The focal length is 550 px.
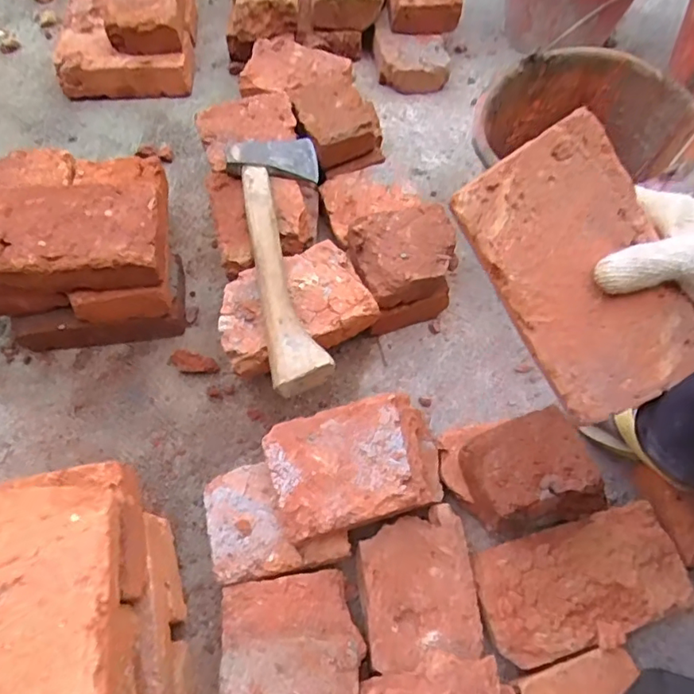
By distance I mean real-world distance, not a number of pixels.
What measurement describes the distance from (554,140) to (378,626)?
411 mm

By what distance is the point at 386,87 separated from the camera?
0.839 meters

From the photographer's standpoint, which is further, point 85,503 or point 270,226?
point 270,226

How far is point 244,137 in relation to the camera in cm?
67.1

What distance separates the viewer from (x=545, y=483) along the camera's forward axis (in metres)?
0.498

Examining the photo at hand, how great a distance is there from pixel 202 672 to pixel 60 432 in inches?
11.45

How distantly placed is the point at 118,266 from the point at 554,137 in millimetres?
397

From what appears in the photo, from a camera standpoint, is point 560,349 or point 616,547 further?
point 616,547

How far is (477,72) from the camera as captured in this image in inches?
34.49

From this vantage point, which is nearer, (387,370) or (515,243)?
(515,243)

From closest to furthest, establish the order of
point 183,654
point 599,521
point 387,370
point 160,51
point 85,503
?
point 85,503 < point 183,654 < point 599,521 < point 387,370 < point 160,51

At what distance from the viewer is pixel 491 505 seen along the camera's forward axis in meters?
0.490

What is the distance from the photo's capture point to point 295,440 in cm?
50.1

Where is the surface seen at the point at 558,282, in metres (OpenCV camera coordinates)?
(0.141, -0.043, 0.378)

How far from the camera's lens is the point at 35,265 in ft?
1.697

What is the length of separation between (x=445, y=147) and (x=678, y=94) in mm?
285

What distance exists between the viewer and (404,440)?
51.6 cm

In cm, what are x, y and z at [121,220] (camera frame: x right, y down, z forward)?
(-22.6, -12.6, 54.7)

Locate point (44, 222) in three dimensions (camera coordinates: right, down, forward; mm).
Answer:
(-299, -123, 535)

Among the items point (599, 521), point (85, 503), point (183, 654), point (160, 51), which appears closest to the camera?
point (85, 503)

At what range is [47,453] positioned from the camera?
1.901ft

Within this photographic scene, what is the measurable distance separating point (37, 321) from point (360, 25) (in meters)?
0.607

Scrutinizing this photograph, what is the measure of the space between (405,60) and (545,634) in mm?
746
